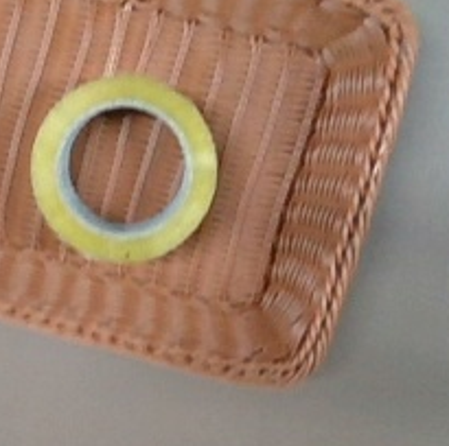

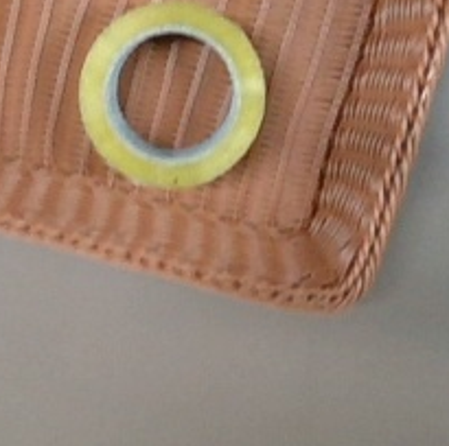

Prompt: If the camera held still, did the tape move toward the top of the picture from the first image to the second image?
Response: yes

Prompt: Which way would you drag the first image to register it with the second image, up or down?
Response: up

